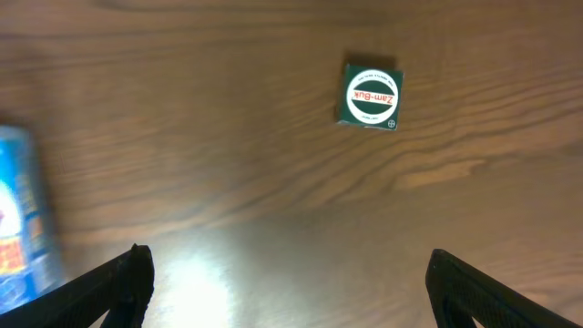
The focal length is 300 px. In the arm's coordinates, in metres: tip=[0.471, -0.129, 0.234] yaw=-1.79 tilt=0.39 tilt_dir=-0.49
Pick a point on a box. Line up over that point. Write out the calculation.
Box: pixel (369, 103)
Spot straight below the gripper: (266, 182)
Offset right in the picture ≈ 0.106 m
Offset up in the picture ≈ 0.085 m
Picture right, in the arm's axes = (cos(yaw), sin(yaw)) = (cos(-1.79), sin(-1.79)) = (-0.217, -0.976)
Picture up, in the arm's axes = (-sin(yaw), cos(yaw)) = (0.976, -0.217)
Move = offset right × picture right + offset up × picture up = 0.106 × (-0.217, -0.976) + 0.085 × (0.976, -0.217) = (0.060, -0.122) m
Target = tip + move = (0.471, -0.129) + (0.060, -0.122) = (0.531, -0.251) m
Distance to move = √(0.060² + (-0.122)²) = 0.136 m
Lined up already (within 0.02 m)? 0.136 ≥ 0.02, so no
